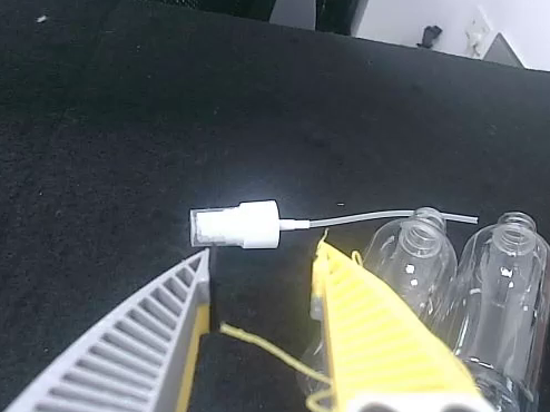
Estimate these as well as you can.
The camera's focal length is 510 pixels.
(1) What distance separates the black table at (62, 118) from the camera in centimetres? Digits only.
Solution: 29.1
(2) Check if the spot at pixel (303, 20) is closer to camera than the spot at pixel (330, 52). Answer yes or no.
Solution: No.
(3) What's the distance to the spot at pixel (487, 168) from the camera position in centimetres? Digits only.
Solution: 34.6
(4) Estimate the distance between the camera and the spot at pixel (197, 62). In centimetres, please. Digits only.
Solution: 35.6
(5) For this image, determine the depth of the spot at pixel (67, 266). In centimetres, please. Digits only.
Solution: 22.8
